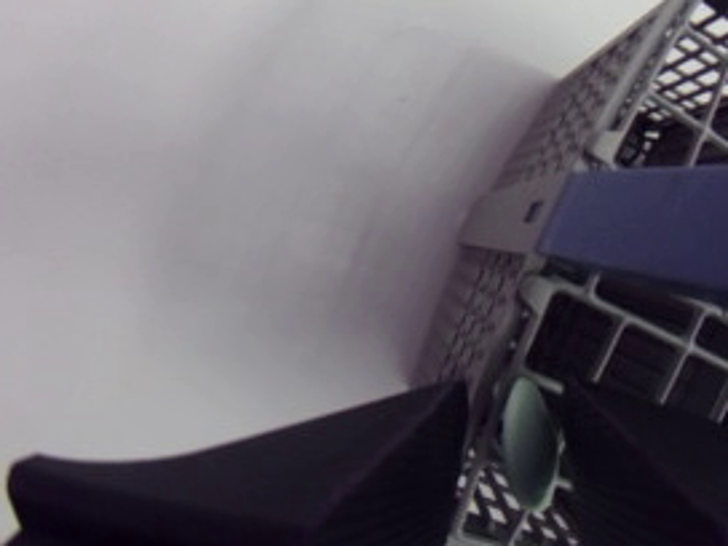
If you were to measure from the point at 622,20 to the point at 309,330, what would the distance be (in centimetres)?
18.7

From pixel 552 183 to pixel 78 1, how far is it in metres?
0.225

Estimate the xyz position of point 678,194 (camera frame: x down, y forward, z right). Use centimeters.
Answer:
(-1.1, 7.4, 4.3)

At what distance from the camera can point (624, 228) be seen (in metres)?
0.085

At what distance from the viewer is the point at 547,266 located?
0.114 m

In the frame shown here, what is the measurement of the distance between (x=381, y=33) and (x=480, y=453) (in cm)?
17.5

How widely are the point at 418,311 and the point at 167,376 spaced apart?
0.108 meters

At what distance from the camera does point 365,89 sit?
0.763ft

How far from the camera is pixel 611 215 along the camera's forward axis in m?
0.090

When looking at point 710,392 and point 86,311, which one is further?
point 86,311

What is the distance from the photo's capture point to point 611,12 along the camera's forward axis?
22.9cm

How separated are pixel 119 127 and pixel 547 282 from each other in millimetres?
194

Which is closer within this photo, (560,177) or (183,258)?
(560,177)

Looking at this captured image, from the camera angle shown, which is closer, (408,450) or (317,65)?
(408,450)

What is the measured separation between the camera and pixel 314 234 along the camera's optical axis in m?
0.237

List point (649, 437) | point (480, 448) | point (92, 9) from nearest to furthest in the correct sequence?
point (649, 437)
point (480, 448)
point (92, 9)

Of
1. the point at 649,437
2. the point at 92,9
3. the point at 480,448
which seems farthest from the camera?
the point at 92,9

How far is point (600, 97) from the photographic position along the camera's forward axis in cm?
12.7

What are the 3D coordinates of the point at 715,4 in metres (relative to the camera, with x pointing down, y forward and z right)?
(-0.066, 0.118, 0.082)

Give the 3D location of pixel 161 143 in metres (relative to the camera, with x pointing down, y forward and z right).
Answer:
(-0.050, 0.234, -0.084)

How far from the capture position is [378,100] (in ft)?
0.764

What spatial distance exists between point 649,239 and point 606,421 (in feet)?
0.086

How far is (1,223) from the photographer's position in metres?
0.238
